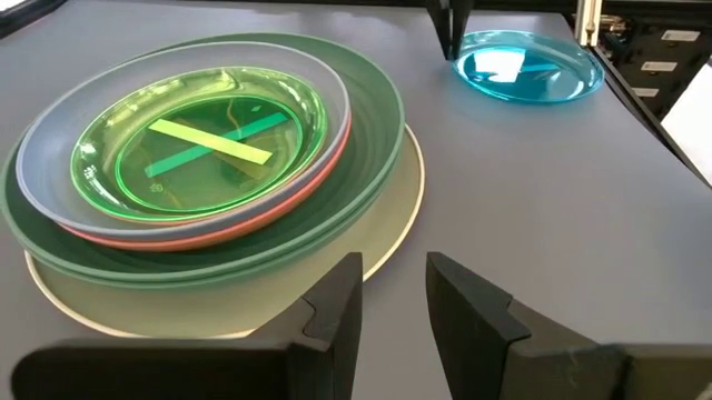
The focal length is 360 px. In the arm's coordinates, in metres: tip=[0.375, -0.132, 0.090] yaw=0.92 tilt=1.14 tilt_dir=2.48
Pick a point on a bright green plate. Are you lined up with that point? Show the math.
Bright green plate: pixel (199, 140)
Where the gripper would land if it went straight down: (374, 383)
Error right in the image ≈ -0.117 m
Error up in the image ≈ 0.137 m
Image right, in the arm's axes = (cos(yaw), sin(yaw)) = (cos(0.92), sin(0.92)) = (0.606, 0.796)
Image up, in the arm's axes = (-sin(yaw), cos(yaw)) = (-0.796, 0.606)
Move = error right · image right + error up · image up = -0.117 · (0.606, 0.796) + 0.137 · (-0.796, 0.606) = (-0.180, -0.010) m
Target = tip + move = (0.375, -0.132) + (-0.180, -0.010) = (0.195, -0.142) m
Distance to move = √((-0.180)² + (-0.010)²) = 0.180 m
Lined up (within 0.02 m)? 0.180 ≥ 0.02, so no
